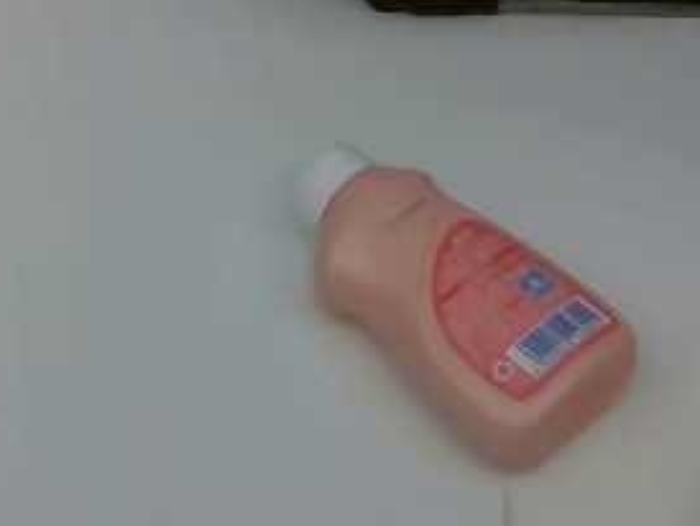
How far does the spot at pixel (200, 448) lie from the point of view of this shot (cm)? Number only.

42.5

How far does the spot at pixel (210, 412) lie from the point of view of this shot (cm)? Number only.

43.2

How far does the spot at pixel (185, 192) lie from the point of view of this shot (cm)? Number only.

48.3

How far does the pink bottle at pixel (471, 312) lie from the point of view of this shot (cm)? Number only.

41.8

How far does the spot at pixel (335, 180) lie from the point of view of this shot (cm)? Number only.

45.7

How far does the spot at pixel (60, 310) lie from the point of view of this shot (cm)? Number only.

45.4

